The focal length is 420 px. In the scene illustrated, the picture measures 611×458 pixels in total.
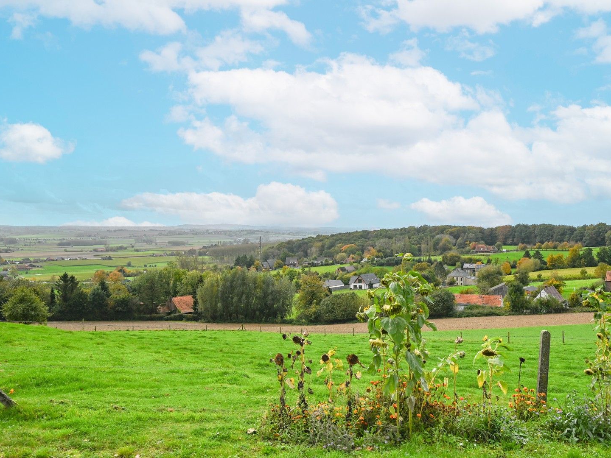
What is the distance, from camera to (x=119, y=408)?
8057 millimetres

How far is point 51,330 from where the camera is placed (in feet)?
88.8

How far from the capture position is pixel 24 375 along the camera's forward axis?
11066mm

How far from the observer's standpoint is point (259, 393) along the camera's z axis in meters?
11.1

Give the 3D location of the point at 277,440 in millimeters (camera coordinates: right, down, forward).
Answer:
(-402, 3105, 6115)

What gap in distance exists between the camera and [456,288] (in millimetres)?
69765

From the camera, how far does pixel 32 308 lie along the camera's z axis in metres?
39.1

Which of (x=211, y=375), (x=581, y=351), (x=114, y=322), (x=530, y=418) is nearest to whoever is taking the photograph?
(x=530, y=418)

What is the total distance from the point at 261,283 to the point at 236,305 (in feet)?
13.4

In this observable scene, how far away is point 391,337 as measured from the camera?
552 cm

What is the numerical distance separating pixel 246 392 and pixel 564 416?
7363 mm

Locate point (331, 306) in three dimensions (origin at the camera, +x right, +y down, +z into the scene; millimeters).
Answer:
(3158, 9511, 50668)

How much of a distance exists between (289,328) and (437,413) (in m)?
40.8

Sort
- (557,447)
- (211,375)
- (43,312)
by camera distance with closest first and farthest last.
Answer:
(557,447)
(211,375)
(43,312)

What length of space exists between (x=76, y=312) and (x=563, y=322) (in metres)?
57.7

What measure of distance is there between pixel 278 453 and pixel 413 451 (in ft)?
5.87

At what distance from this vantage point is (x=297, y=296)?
57.0 m

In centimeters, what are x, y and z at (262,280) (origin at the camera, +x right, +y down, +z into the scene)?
(-537, 653, 5313)

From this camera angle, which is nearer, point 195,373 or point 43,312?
point 195,373

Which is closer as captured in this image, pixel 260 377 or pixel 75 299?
pixel 260 377

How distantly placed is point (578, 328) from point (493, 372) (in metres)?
41.1

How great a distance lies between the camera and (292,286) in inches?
2099

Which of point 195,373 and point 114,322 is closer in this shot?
point 195,373
